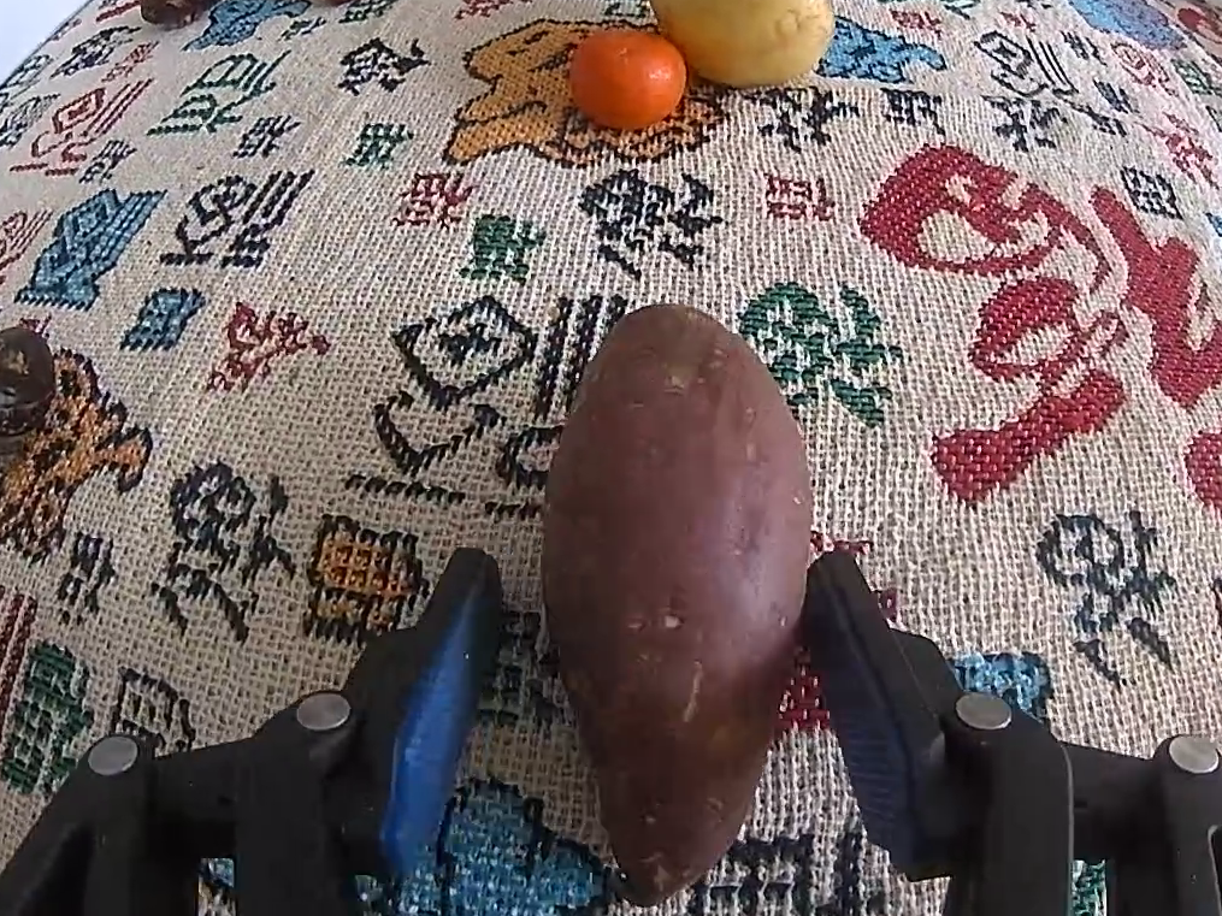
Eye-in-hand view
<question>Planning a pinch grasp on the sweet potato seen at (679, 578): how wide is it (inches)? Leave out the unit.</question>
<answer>1.4</answer>
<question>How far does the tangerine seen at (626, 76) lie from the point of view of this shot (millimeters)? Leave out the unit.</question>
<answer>188</answer>
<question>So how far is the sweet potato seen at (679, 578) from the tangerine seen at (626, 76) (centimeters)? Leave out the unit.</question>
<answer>14.6</answer>
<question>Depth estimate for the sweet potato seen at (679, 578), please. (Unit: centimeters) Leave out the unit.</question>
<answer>8.8</answer>
